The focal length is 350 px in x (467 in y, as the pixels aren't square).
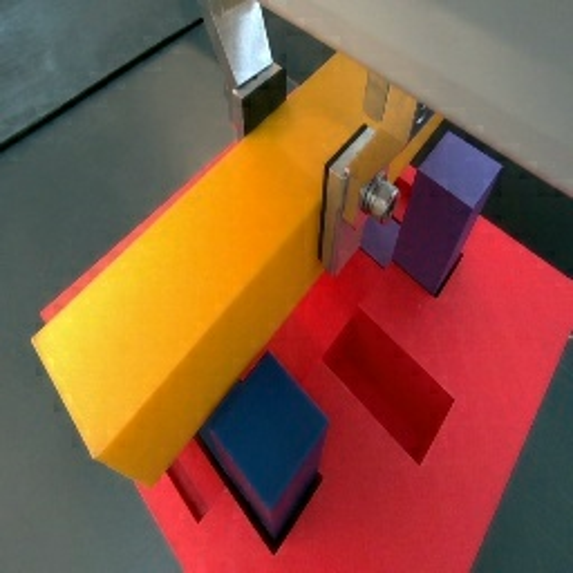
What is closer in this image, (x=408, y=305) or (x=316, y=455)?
(x=316, y=455)

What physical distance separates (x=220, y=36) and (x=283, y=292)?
0.07 meters

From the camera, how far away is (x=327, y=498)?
16.0 centimetres

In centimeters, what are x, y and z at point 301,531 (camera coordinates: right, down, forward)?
(0.9, 8.2, 15.4)

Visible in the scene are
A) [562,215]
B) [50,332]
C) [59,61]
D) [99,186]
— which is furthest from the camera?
[59,61]

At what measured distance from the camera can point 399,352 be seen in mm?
195

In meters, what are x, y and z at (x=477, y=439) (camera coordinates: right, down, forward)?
(0.096, 0.056, 0.169)

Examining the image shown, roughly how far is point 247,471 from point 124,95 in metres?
0.38

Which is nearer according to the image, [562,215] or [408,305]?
[408,305]

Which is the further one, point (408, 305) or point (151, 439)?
point (408, 305)

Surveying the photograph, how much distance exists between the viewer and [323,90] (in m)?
0.14

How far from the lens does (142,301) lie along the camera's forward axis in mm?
101

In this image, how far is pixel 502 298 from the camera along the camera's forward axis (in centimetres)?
20.2

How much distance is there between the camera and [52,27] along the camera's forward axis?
14.40 inches

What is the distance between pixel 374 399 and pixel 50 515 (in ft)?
0.67

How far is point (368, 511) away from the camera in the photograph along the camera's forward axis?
157mm

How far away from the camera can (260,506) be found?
123mm

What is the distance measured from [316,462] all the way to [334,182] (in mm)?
85

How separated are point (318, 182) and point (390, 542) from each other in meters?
0.12

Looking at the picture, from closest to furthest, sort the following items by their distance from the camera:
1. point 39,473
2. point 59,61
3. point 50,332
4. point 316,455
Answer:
point 50,332 → point 316,455 → point 39,473 → point 59,61

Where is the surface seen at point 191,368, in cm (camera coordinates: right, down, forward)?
(-2.5, 1.7, 9.8)

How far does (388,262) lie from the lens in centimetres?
22.7

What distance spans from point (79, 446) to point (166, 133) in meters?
0.23
